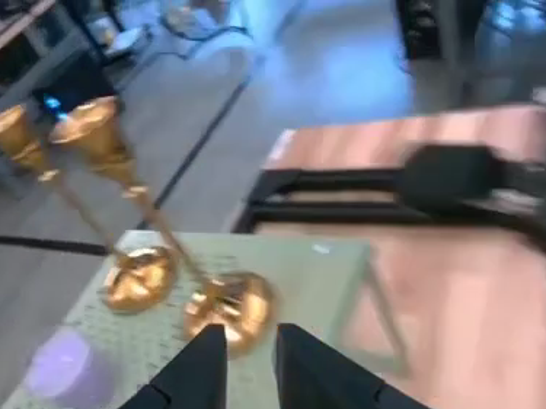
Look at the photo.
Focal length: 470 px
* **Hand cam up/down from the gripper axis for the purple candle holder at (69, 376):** down
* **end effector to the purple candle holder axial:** 16.4 centimeters
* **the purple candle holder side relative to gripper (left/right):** left
